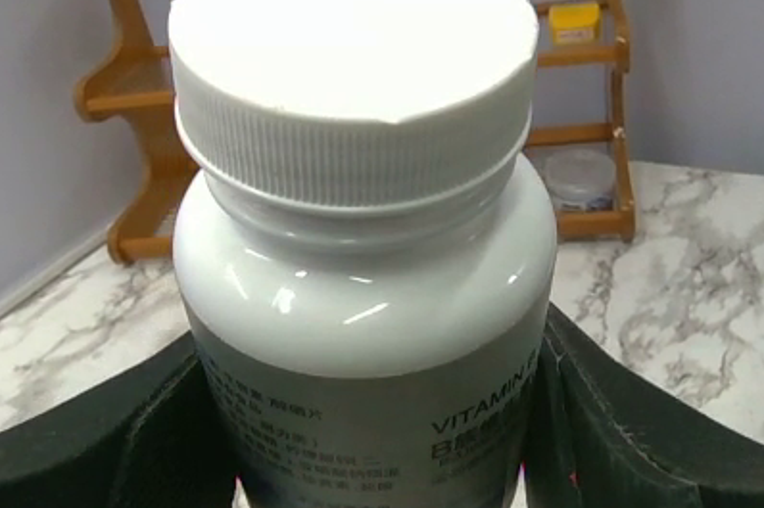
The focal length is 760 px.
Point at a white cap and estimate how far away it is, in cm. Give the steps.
Location: (352, 69)
Edge pixels: (173, 72), (532, 72)
Size in pixels = 532 - 173 = 359 px
Actual size ≈ 3.5 cm
Depth = focal length × actual size / size in pixels = 760 × 3.5 / 359 = 7.4 cm
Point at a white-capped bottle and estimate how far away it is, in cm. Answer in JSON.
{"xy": [365, 225], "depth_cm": 7.5}
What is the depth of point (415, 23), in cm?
7.6
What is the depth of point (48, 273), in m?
0.748
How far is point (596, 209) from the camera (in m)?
0.639
